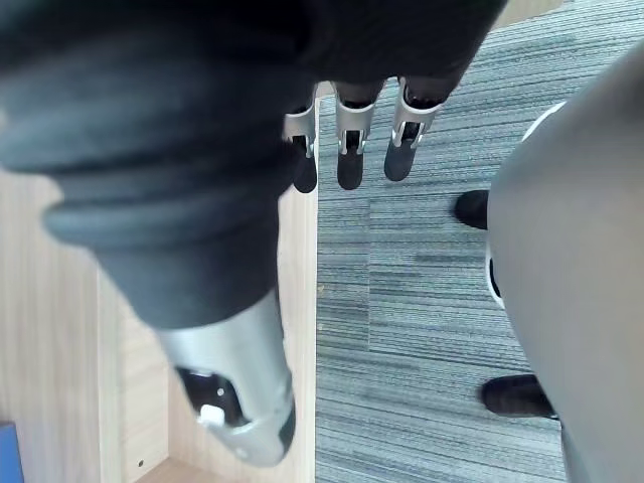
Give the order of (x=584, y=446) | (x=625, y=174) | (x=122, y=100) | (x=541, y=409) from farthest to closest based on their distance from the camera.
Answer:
(x=541, y=409)
(x=584, y=446)
(x=625, y=174)
(x=122, y=100)

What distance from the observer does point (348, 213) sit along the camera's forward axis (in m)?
0.64

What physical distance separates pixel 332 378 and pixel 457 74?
663 mm

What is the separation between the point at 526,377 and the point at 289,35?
2.153ft

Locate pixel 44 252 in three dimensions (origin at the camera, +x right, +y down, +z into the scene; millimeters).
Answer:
(-235, -1, 264)

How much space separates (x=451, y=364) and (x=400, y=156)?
1.750 ft

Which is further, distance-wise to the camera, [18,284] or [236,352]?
[18,284]

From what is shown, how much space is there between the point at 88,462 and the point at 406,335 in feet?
1.67

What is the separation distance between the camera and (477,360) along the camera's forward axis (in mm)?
556

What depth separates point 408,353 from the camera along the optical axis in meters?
0.60

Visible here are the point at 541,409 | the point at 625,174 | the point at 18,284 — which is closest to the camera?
the point at 625,174

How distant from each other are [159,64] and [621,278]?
0.15 metres

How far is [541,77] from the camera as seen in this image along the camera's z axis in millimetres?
503

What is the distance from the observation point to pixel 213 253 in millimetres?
47

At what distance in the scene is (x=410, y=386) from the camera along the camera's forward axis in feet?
1.97

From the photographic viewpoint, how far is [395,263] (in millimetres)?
605

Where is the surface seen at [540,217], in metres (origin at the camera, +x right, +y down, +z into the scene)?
(0.105, -0.017, 0.141)

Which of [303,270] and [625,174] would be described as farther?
[303,270]

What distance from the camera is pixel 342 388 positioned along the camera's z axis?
25.69 inches

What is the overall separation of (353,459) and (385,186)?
575mm

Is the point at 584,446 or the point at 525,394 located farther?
the point at 525,394

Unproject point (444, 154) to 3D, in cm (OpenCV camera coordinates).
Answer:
(24.2, -18.4, 56.5)

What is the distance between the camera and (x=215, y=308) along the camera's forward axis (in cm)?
5.0
